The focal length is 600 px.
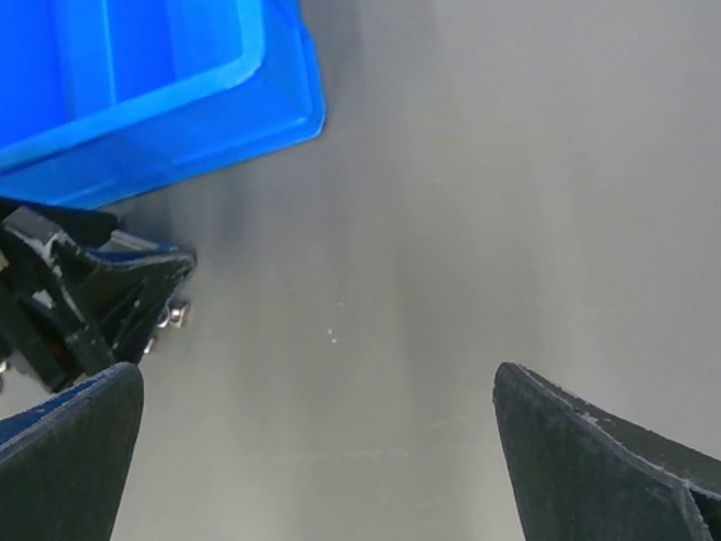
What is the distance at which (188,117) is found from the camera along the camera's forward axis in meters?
0.26

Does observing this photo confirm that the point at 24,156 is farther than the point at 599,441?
Yes

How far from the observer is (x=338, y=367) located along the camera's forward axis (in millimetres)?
298

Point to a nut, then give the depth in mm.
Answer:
(171,317), 329 mm

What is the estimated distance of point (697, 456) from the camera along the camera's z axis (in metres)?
0.09

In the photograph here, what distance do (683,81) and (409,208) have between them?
0.13 m

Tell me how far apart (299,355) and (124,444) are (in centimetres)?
17.3

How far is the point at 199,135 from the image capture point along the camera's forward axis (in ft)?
0.92

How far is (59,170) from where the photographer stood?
0.940 ft

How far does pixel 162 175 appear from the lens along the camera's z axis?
0.32 m

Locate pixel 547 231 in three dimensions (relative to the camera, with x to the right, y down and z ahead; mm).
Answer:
(85, -18, 275)

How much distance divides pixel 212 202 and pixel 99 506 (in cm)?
23.3

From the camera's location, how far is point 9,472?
0.280 ft

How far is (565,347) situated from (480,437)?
5.6 centimetres

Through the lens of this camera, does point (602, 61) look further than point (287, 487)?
No

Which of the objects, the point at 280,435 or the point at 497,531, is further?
the point at 280,435

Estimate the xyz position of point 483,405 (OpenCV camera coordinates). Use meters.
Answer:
(0.057, 0.062, 0.274)

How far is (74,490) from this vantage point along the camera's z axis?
10.7cm
